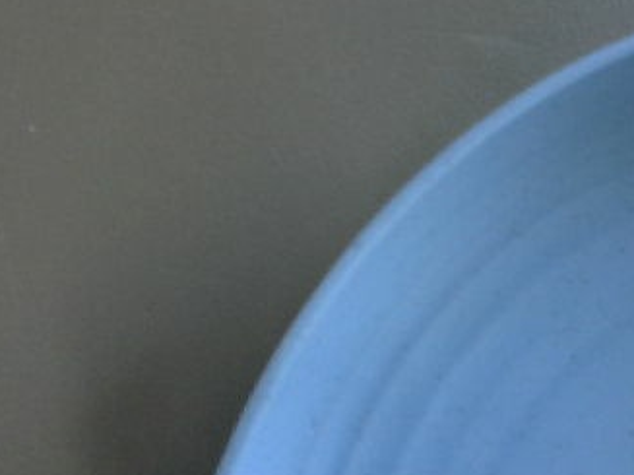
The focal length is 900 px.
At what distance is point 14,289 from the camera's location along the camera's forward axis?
0.509 feet

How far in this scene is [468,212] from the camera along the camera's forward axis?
0.143 meters

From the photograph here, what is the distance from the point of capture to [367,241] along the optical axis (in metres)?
0.136

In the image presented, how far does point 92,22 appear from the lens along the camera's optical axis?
0.513 feet

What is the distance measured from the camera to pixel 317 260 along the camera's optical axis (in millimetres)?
161

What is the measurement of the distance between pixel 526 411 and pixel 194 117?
7.7 centimetres

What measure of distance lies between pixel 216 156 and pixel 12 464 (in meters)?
0.062

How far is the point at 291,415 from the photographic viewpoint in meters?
0.139

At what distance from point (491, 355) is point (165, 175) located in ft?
0.210

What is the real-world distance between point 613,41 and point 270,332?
3.29 inches

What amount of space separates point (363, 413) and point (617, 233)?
0.054 m

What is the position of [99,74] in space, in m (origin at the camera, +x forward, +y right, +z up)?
(0.157, -0.038, 0.028)

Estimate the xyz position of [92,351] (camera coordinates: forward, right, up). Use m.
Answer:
(0.156, -0.038, -0.019)

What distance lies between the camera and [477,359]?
155 millimetres

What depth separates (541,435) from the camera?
159 mm

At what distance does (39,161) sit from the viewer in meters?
0.155

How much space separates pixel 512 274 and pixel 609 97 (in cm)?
3.3

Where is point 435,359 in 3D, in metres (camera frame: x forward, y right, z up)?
(0.151, 0.020, -0.020)
